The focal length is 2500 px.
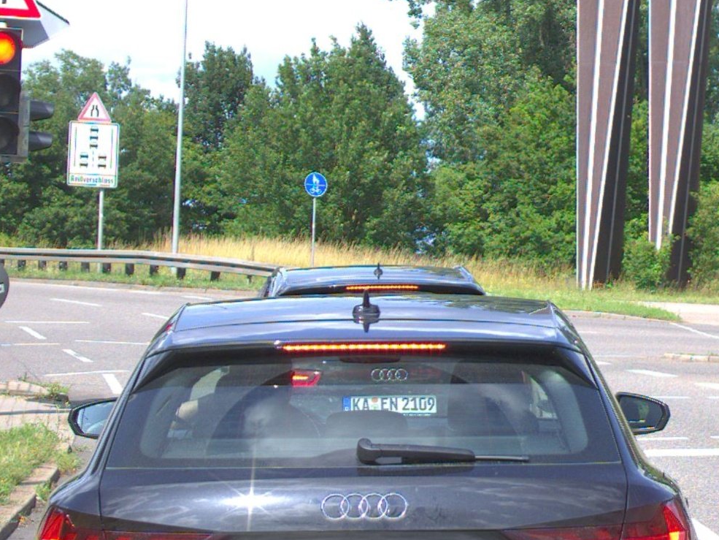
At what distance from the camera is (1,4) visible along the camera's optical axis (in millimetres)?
22269

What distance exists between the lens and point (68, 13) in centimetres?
2220

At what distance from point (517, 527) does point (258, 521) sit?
1.97 ft

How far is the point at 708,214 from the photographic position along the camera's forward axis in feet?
209

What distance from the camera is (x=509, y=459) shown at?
19.8 feet

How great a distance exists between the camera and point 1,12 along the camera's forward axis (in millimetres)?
22275

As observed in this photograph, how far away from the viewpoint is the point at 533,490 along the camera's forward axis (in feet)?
18.6

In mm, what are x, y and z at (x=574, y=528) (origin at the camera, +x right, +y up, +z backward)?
(502, -601, -5823)

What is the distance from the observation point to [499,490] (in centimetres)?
576

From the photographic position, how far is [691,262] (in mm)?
62621

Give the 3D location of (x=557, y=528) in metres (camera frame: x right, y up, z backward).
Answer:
(0.46, -0.60, -5.86)

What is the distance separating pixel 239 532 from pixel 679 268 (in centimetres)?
5754

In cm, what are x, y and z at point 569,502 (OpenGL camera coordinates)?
(48, -53, -572)

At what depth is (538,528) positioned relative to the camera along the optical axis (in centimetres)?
584
